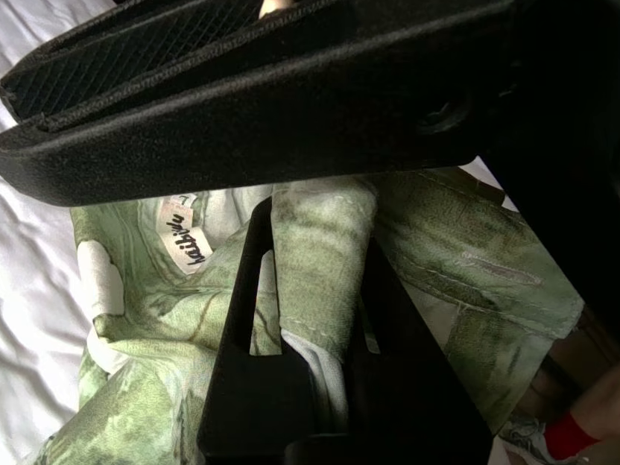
- estimated depth of pixel (47, 320): 16 inches.
- estimated depth of pixel (67, 288): 18 inches.
- estimated depth of pixel (42, 229): 19 inches.
- estimated depth of pixel (4, 222): 18 inches.
- estimated depth of pixel (42, 406): 15 inches.
- estimated depth of pixel (54, 225): 19 inches.
